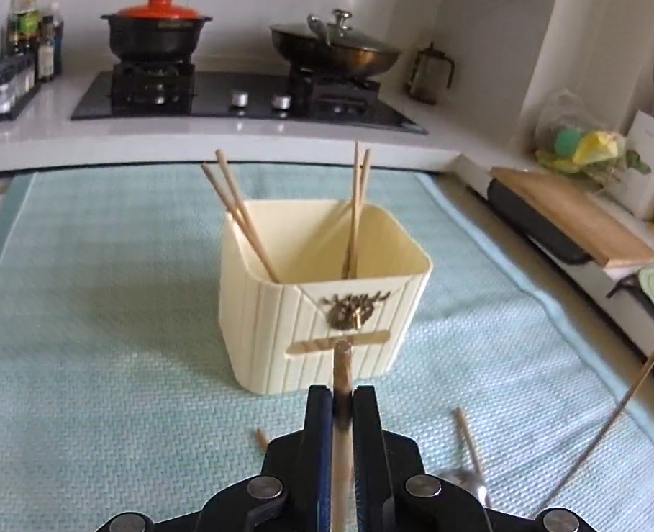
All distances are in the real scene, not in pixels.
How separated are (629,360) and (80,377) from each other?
680 mm

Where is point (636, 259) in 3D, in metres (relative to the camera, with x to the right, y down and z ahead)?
(0.518, -0.017, 0.616)

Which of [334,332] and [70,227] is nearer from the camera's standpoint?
[334,332]

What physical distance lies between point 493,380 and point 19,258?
57.3cm

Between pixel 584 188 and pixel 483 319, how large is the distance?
0.612 meters

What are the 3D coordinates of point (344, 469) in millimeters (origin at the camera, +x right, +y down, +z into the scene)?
(5, 62, 127)

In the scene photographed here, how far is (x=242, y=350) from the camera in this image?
1.180 ft

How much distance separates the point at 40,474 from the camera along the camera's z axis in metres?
0.261

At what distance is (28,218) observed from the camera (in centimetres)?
51.8

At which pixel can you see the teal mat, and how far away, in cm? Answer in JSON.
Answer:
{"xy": [67, 385], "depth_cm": 33.3}

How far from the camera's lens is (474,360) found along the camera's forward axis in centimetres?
46.7

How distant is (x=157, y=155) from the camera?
688 mm

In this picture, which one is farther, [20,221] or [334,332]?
[20,221]

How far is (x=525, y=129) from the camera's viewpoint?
3.356 ft

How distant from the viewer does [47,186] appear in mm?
587

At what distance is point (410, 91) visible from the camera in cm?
130.8

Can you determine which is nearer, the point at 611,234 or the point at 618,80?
the point at 611,234

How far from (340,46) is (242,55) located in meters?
0.436

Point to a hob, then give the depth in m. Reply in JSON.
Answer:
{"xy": [239, 96], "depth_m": 0.816}
